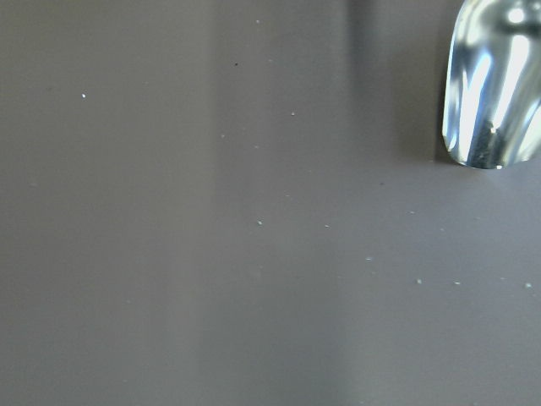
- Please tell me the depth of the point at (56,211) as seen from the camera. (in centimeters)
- 36.4 centimeters
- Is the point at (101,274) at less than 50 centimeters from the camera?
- Yes
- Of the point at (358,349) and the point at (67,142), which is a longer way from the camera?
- The point at (67,142)
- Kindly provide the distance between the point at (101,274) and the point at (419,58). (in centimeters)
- 33.4 centimeters
